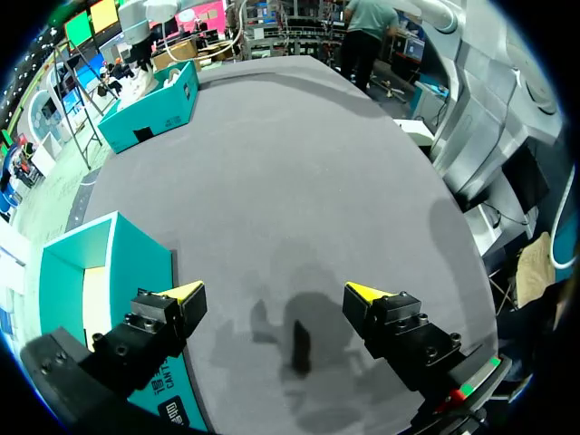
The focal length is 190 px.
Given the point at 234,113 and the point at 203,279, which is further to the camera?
the point at 234,113

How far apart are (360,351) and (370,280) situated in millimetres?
110

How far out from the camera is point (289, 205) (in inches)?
12.84

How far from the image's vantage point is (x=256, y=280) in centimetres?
26.6

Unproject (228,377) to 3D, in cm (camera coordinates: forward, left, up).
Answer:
(19.3, 7.8, -22.8)

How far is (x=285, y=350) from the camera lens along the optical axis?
0.22 metres

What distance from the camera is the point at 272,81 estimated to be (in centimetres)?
59.3

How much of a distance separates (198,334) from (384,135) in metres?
0.59

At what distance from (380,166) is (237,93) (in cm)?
51.4

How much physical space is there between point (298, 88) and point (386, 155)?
391 mm

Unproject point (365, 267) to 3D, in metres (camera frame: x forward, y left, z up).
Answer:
(0.269, -0.126, -0.078)

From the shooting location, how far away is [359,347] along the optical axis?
0.21 m

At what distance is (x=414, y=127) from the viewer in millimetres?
815

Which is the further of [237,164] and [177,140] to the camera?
[177,140]

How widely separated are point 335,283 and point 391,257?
10.6 centimetres

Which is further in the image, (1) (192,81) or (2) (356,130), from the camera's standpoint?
(1) (192,81)

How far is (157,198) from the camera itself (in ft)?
1.13

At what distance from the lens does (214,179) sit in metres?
0.36

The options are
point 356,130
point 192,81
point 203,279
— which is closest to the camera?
point 203,279

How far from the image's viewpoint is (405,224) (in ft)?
0.99

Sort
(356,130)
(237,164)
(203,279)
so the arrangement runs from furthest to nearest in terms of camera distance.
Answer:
(356,130) → (237,164) → (203,279)

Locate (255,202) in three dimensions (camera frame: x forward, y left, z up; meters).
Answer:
(0.330, 0.050, 0.025)

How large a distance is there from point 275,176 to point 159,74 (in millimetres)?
717
